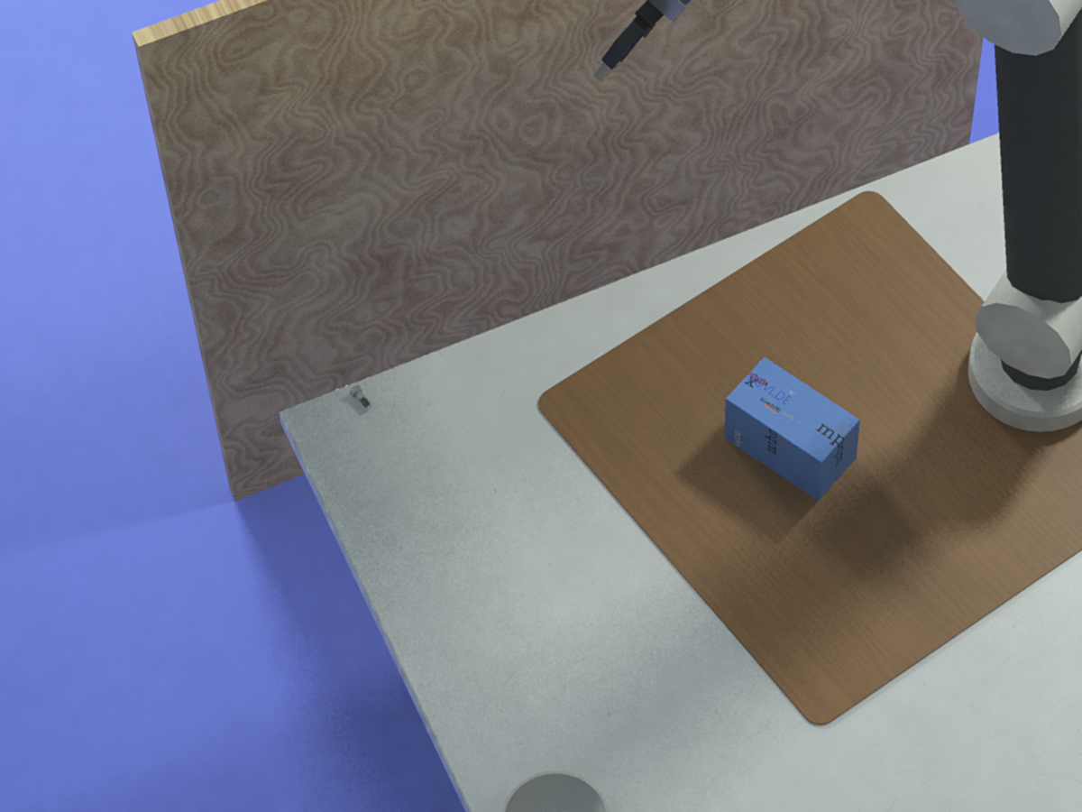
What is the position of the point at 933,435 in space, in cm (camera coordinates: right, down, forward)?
(39.7, 3.0, 339.6)

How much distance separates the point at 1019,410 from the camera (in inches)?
132.66

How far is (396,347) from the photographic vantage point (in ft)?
13.016

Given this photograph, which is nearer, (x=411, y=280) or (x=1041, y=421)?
(x=1041, y=421)

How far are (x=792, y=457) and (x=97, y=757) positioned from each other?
102.5cm

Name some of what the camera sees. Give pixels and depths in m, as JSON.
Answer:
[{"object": "box", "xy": [791, 429], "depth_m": 3.318}]

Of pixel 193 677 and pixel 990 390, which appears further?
pixel 193 677

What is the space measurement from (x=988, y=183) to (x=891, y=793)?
2.370 feet

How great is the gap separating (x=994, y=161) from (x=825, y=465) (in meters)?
0.461

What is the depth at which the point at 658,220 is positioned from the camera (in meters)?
3.987

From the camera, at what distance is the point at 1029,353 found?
329.7 centimetres

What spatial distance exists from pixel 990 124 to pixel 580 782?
148.2cm

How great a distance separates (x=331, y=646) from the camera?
398.0 centimetres

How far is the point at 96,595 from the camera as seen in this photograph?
402.6cm

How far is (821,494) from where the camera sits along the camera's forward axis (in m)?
3.357

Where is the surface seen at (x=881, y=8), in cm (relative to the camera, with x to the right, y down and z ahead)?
(38.8, -45.3, 382.8)

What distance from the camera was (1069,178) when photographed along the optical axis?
3.108 metres

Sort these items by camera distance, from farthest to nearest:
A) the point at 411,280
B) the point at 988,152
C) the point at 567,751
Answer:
the point at 411,280 → the point at 988,152 → the point at 567,751
